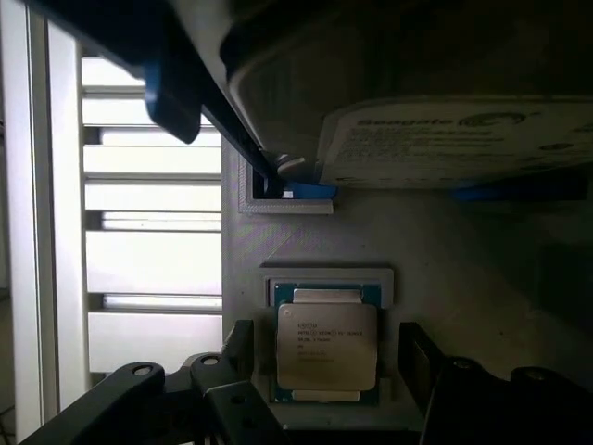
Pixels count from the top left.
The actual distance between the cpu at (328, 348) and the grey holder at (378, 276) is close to four centimetres.
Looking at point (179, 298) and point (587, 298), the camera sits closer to point (587, 298).
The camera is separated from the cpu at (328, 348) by fifteen centimetres.
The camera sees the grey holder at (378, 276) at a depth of fifteen centimetres.
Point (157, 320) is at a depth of eighteen centimetres.
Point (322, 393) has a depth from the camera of fifteen centimetres.
